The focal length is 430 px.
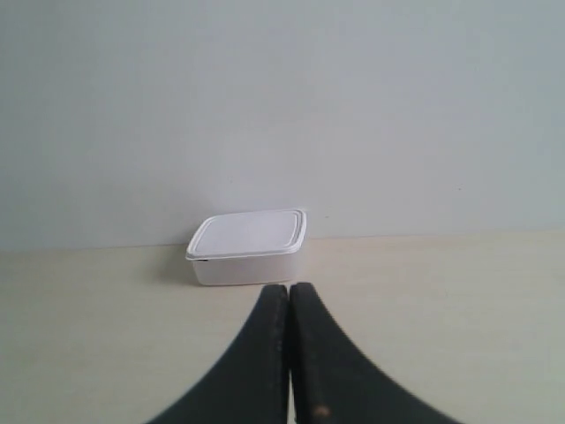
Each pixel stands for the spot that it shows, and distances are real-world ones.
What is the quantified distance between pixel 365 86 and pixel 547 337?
0.387 m

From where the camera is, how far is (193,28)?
2.056ft

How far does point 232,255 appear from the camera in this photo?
2.146 ft

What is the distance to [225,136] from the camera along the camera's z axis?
2.299ft

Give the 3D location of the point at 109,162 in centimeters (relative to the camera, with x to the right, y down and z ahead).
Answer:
(-30.1, -5.6, 76.4)

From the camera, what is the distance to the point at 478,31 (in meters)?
0.566

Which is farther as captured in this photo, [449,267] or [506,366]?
[449,267]

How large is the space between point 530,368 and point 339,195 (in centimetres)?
35.4

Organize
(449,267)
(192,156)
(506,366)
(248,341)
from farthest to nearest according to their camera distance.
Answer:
(192,156) > (449,267) > (506,366) > (248,341)

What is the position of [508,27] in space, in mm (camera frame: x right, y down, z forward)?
(289, -213, 558)

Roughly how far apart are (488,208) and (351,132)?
0.808 ft

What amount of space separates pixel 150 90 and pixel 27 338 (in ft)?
1.354

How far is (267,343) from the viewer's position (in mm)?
85

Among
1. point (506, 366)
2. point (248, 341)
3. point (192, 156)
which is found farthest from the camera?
point (192, 156)

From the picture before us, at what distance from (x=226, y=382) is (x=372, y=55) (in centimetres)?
59.1

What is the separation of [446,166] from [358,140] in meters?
0.137

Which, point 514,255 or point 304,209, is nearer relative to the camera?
point 514,255

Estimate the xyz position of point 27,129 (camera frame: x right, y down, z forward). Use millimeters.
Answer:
(-438, -114, 760)

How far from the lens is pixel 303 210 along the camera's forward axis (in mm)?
743

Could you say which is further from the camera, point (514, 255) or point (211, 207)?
point (211, 207)

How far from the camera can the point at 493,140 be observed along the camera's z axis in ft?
2.068

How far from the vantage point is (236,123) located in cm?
68.7

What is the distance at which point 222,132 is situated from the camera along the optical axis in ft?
2.289
